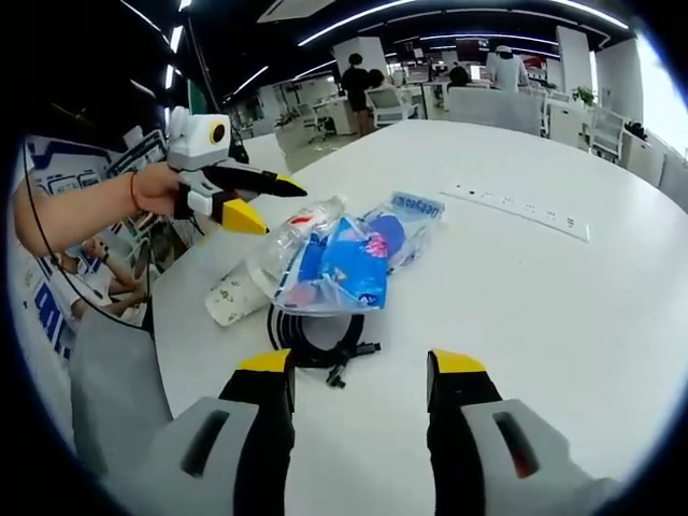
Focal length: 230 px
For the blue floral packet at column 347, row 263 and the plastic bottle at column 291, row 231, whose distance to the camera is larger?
the plastic bottle
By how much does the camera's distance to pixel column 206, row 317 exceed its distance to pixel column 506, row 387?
0.151 m
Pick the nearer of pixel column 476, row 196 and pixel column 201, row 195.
pixel column 201, row 195
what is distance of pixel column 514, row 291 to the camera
0.208 m
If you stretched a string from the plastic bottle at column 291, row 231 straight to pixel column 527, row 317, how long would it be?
0.315 m
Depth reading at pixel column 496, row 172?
0.405 m
